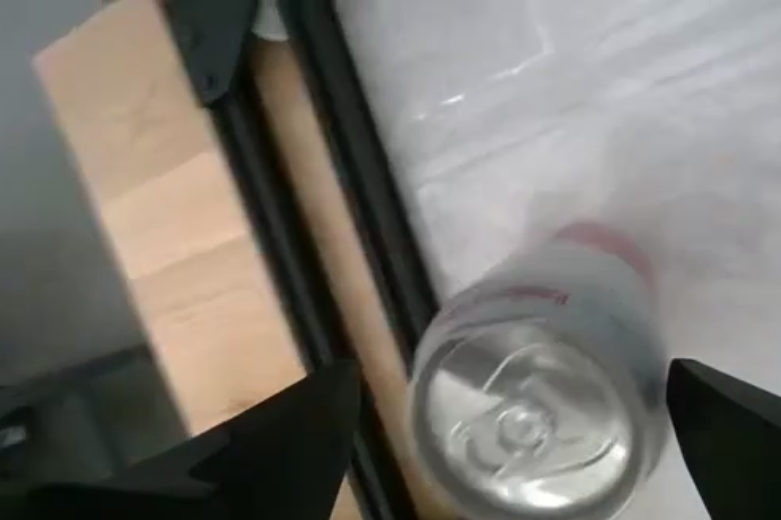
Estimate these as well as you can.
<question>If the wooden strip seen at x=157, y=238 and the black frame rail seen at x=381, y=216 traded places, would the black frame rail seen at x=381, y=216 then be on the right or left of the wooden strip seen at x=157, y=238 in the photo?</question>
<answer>left</answer>
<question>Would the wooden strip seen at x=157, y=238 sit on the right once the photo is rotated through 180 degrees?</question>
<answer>yes</answer>
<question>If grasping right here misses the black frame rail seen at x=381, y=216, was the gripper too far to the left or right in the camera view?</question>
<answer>right</answer>
